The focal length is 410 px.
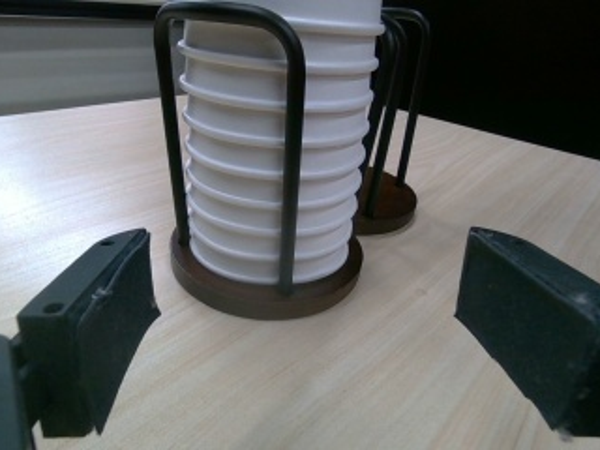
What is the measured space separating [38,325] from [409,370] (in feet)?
0.498

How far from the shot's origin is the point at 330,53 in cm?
14.9

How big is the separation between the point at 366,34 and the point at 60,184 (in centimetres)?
24.4

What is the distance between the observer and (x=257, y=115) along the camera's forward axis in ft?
0.508

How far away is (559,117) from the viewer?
1.966 feet

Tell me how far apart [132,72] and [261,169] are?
1.616 metres

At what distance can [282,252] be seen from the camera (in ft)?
0.583

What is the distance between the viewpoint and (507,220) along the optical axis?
0.322 meters

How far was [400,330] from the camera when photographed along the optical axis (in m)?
0.196

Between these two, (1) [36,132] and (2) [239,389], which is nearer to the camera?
(2) [239,389]

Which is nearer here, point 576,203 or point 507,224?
point 507,224

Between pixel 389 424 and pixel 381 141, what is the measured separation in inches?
6.22

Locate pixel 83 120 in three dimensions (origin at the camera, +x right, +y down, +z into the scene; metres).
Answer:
(-0.235, -0.113, 0.423)

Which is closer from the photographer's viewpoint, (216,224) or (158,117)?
(216,224)

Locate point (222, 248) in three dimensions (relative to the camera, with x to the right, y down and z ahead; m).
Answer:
(-0.036, 0.011, 0.187)

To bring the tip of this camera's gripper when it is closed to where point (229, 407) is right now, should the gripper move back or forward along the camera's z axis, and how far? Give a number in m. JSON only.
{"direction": "forward", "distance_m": 0.034}

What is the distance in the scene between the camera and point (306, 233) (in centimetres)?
18.2

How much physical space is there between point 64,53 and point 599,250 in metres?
1.545

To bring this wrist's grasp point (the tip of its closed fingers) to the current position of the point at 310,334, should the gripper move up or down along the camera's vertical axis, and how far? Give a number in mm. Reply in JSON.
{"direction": "down", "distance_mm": 43}

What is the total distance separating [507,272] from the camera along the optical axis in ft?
0.250

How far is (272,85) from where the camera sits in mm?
149

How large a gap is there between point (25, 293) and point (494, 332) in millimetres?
197

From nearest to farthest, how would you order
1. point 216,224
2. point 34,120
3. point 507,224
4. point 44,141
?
1. point 216,224
2. point 507,224
3. point 44,141
4. point 34,120

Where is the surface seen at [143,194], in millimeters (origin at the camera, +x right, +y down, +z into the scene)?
(-114, -22, 288)

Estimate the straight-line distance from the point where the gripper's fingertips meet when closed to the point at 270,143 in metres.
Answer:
0.060

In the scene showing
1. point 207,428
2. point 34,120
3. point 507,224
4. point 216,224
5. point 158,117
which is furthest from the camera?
point 158,117

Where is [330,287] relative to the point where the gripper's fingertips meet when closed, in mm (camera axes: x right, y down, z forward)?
(15, 23, 87)
